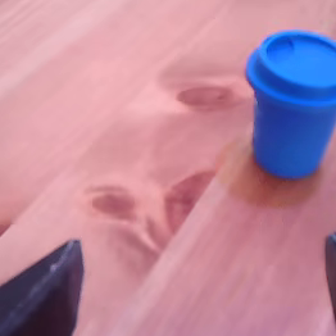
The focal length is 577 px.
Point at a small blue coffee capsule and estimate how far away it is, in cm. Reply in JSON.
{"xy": [303, 107], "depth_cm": 17.3}
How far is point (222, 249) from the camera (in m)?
0.177
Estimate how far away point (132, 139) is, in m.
0.214
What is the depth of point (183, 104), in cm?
23.1
